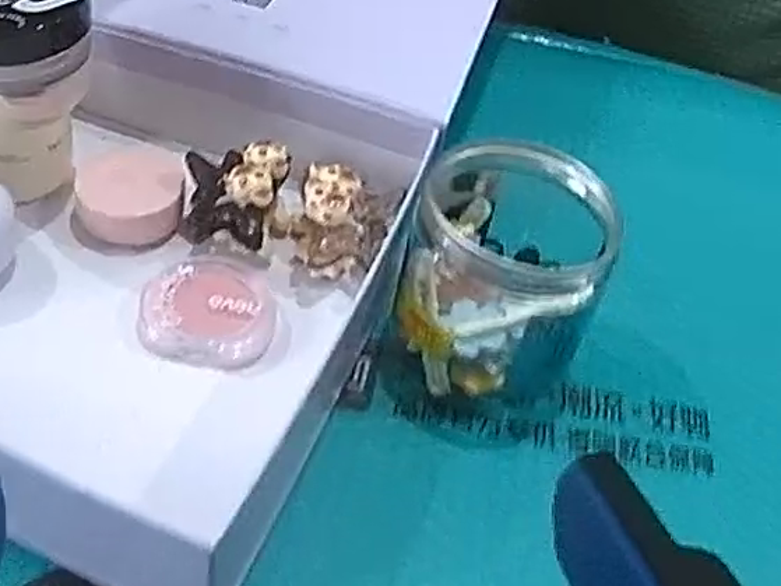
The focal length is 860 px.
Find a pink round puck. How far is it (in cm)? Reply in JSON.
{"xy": [211, 313], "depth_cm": 34.1}
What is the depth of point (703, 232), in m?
0.411
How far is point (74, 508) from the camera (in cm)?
23.5
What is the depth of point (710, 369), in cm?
34.6
